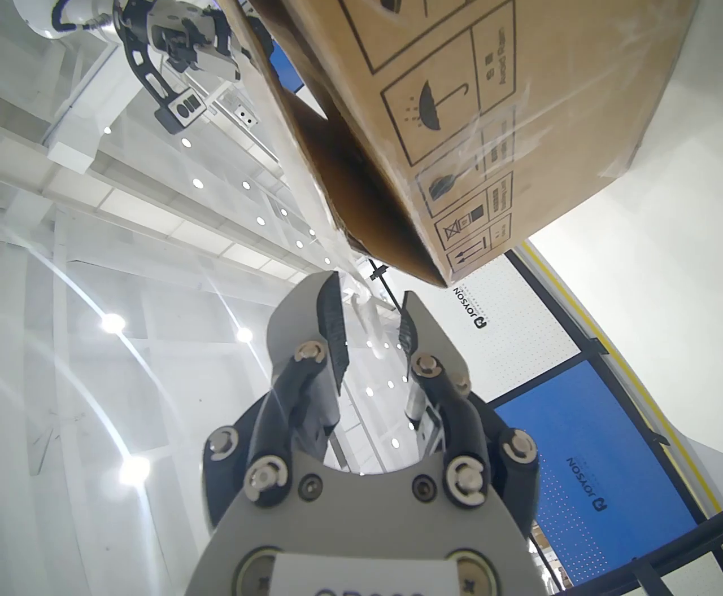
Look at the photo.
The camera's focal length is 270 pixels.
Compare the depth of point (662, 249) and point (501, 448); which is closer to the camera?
Point (501, 448)
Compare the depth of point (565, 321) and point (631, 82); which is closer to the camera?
Point (631, 82)
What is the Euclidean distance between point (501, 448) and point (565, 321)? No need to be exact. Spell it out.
Two hundred forty centimetres
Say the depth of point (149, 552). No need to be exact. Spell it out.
Two hundred ninety-three centimetres
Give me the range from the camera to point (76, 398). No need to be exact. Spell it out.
Three hundred three centimetres
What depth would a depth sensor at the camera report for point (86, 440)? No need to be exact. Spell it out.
Two hundred ninety-three centimetres
